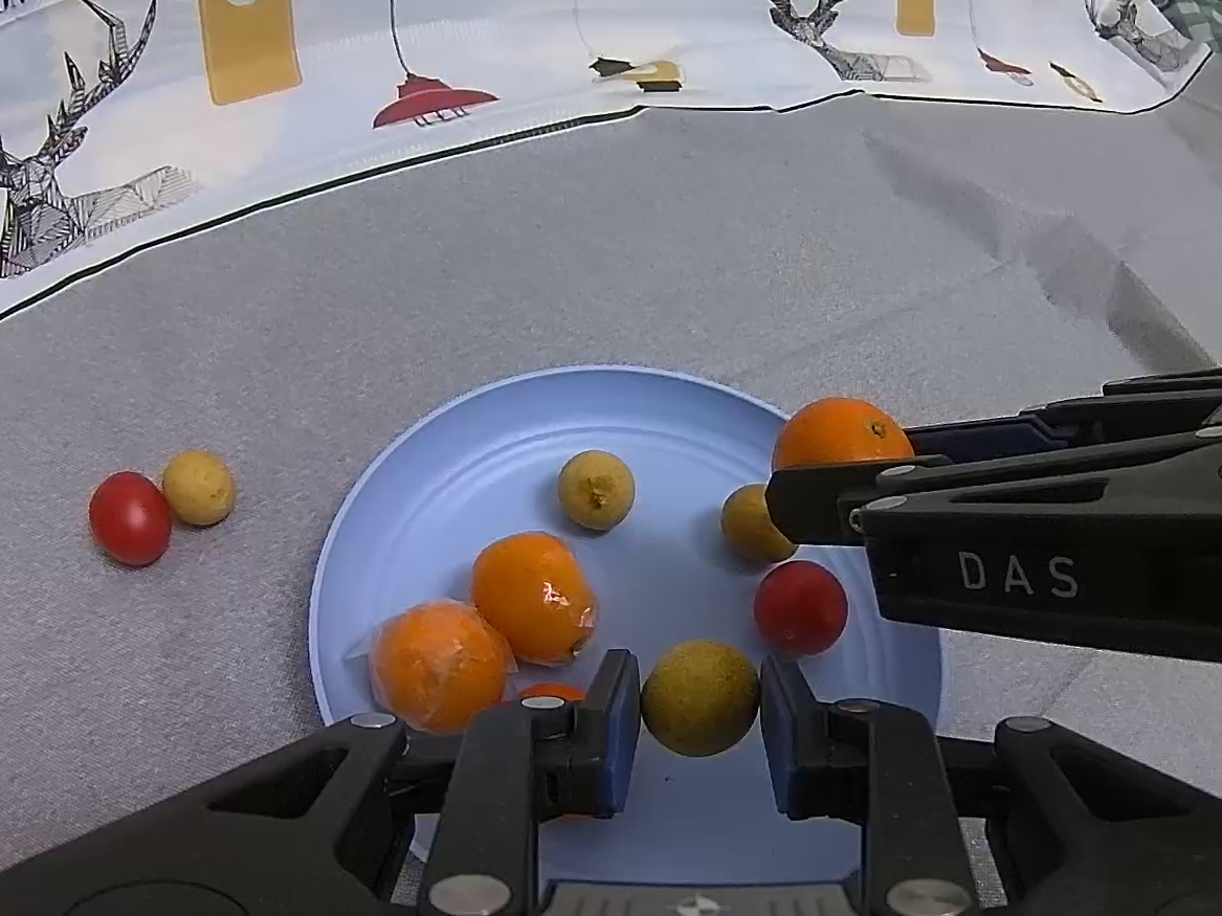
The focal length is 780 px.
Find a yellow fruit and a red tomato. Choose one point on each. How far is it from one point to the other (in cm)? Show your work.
Yellow fruit: at (704, 686), depth ≈ 14.1 cm
Red tomato: at (797, 601), depth ≈ 24.3 cm
Gap in the image plane ≈ 2.9 cm
Depth gap = 24.3 − 14.1 = 10.2 cm
Straight-line distance = √(gap in the image plane² + depth gap²) = √(2.9² + 10.2²) = 10.6 cm
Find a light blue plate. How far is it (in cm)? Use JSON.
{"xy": [471, 477], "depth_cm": 26.1}
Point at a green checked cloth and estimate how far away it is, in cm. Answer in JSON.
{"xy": [1209, 0], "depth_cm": 78.9}
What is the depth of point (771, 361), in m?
0.345
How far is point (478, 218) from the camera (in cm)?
35.7
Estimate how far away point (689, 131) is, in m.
0.446
